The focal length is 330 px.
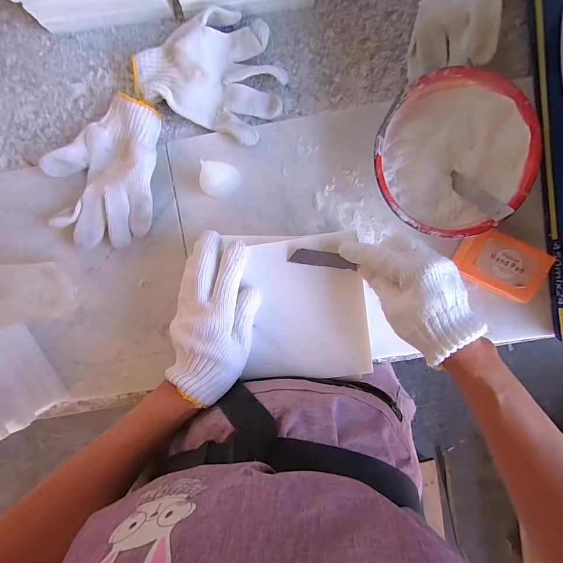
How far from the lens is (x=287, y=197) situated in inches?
16.30

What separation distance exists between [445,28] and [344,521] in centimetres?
46.3

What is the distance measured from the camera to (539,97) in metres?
0.38

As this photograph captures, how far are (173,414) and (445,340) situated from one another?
251 mm

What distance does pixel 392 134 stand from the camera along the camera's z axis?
372 millimetres

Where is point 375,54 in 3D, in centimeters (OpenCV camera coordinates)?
(11.0, -26.5, 41.0)

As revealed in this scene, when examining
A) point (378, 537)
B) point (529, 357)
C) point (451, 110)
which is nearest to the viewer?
point (378, 537)

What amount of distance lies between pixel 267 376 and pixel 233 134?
279 millimetres

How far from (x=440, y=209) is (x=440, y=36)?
18.2cm

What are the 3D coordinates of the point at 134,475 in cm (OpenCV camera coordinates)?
(-13.7, 18.0, 29.8)

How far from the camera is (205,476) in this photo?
222mm

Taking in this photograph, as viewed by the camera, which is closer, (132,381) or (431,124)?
(431,124)

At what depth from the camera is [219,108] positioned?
41.2cm

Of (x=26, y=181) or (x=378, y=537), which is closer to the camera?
(x=378, y=537)

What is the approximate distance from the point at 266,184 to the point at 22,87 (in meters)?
0.32

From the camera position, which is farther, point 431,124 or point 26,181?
point 26,181

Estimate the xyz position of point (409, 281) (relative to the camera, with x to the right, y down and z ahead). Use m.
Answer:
(0.111, 0.001, 0.289)

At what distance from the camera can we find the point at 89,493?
0.27 meters

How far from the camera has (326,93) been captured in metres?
0.41

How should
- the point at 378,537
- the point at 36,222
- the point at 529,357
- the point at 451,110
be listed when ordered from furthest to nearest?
the point at 529,357, the point at 36,222, the point at 451,110, the point at 378,537

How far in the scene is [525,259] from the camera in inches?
14.76

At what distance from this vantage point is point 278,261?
351 millimetres

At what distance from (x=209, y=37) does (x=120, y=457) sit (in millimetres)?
441
